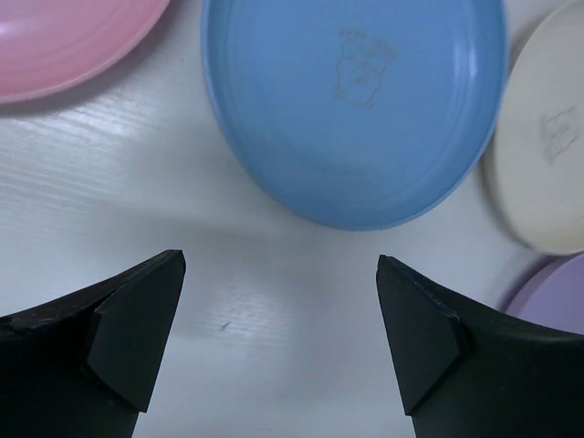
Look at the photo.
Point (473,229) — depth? 29.0 cm
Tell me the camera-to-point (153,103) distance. 19.2 cm
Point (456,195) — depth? 27.7 cm
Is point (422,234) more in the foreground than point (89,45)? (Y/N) N
